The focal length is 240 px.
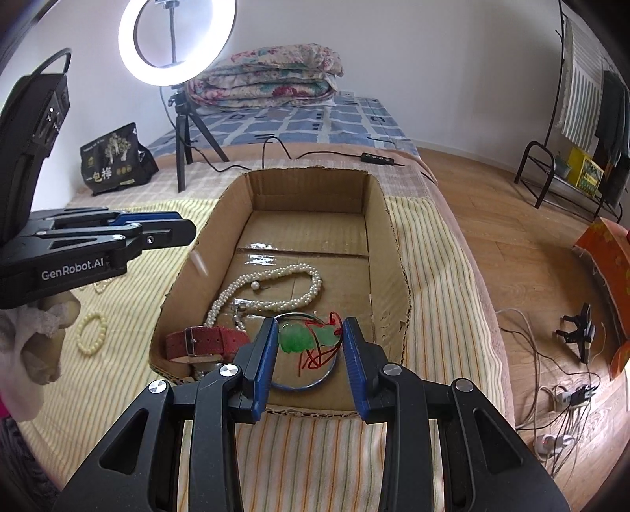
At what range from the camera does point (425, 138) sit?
1.38 metres

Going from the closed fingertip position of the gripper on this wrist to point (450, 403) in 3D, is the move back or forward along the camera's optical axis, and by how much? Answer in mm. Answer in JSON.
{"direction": "back", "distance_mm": 71}

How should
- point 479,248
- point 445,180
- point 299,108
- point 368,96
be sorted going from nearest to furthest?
1. point 479,248
2. point 299,108
3. point 445,180
4. point 368,96

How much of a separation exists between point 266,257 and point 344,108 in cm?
98.5

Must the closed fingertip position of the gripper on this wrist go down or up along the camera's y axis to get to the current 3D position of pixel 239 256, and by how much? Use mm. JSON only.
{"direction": "up", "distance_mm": 43}

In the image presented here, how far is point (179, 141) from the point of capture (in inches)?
14.66

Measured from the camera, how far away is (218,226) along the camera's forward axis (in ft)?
0.79

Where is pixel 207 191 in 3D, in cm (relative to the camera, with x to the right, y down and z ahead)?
(-18.0, -12.4, 38.8)

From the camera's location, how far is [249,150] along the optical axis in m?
0.51

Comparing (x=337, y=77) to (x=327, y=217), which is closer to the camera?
(x=327, y=217)

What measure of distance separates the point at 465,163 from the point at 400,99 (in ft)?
2.00

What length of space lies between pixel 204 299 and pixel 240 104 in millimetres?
1104

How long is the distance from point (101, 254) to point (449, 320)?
10.69 inches

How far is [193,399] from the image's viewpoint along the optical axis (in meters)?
0.06

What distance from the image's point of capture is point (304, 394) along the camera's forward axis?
0.545 feet

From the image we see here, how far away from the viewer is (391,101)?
4.069 feet

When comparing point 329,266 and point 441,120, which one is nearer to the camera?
point 329,266

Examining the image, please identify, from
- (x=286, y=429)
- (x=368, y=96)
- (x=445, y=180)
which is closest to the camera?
(x=286, y=429)

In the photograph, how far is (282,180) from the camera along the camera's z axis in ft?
0.97

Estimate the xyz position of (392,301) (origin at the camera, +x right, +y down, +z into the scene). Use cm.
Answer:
(6.4, 3.1, 17.9)

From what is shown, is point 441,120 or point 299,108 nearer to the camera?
point 299,108

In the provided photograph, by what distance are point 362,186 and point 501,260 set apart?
78.2cm

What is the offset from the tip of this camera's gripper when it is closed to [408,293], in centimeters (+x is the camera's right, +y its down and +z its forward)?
(6.6, -1.5, 2.8)

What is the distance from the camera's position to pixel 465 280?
0.777 feet

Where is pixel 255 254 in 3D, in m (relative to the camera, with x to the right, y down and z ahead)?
(-0.061, -0.008, 0.269)

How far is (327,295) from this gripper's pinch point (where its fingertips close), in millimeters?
102

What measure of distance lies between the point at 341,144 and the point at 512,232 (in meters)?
0.92
